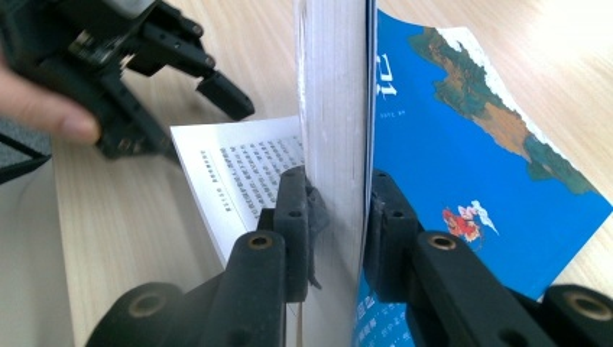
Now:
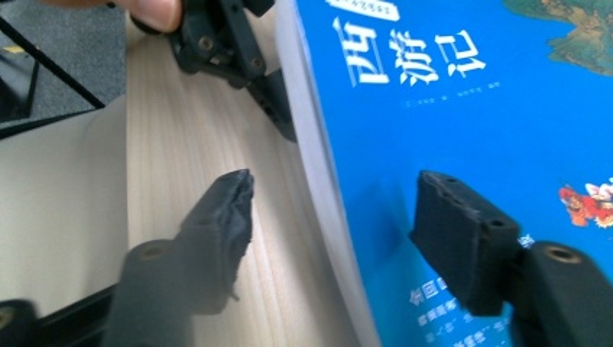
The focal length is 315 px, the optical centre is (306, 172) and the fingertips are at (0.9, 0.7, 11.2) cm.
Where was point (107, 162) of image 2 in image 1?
[46, 229]
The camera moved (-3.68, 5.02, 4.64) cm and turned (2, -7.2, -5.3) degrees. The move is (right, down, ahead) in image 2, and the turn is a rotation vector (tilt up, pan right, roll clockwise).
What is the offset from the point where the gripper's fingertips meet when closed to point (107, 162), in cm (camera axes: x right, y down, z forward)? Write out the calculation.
Same point in image 1: (46, 229)
Lens distortion: small
With the camera's turn undone = (46, 229) rotated by (-2, 7.2, 5.3) degrees = (101, 214)
Shift in y = 214 − 162 = 52 px
Pixels from centre = 214 − 172 = 42 px
Depth = (focal length × move down − pixels from centre × move ahead) ÷ shift = (315 × 5.02 − 42 × 4.64) ÷ 52 = (1581.3 − 194.88) ÷ 52 = 1386.42 ÷ 52 = 26.7 cm
Right of the camera = (x − centre x) × depth ÷ focal length = (107 − 306) × 26.7 ÷ 315 = -16.9 cm
Down from the camera = (y − centre y) × depth ÷ focal length = (162 − 172) × 26.7 ÷ 315 = -0.8 cm
From the fingertips = (right, down, depth) − fingertips = (-16.9, -0.8, 26.7) − (0.9, 0.7, 11.2) = (-17.8, -1.5, 15.5) cm
Between the fingers? no
